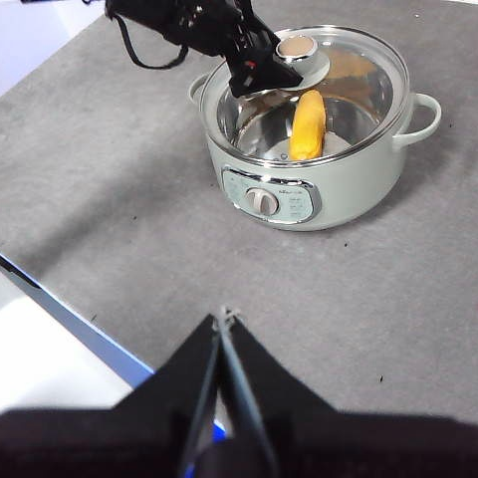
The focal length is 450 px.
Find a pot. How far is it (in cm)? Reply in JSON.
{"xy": [316, 188], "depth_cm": 48.7}
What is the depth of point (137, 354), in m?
0.534
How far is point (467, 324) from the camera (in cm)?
47.1
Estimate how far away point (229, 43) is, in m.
0.474
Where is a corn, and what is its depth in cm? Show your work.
Pixel: (308, 124)
Edge pixels: (291, 124), (325, 127)
Size in pixels = sqrt((325 - 291)**2 + (127 - 124)**2) = 34 px
Real size ~ 4.2 cm
Depth = focal length * real size / size in pixels = 450 * 4.2 / 34 = 55.6 cm
